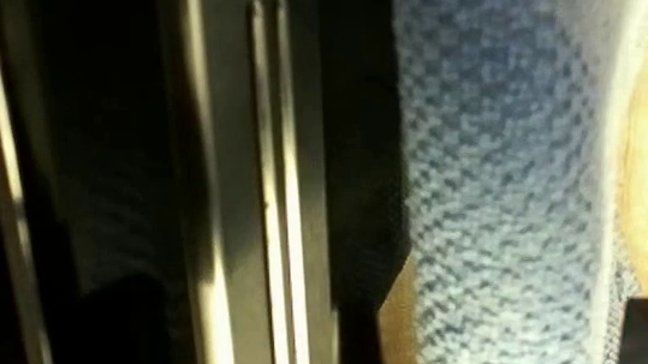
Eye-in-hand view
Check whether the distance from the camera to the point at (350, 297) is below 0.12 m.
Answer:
No
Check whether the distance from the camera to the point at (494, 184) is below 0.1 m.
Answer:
No
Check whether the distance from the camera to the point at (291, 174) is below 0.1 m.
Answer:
No
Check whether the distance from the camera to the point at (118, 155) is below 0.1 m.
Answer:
No
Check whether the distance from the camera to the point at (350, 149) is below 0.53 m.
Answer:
Yes
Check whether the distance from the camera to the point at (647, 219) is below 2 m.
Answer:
Yes
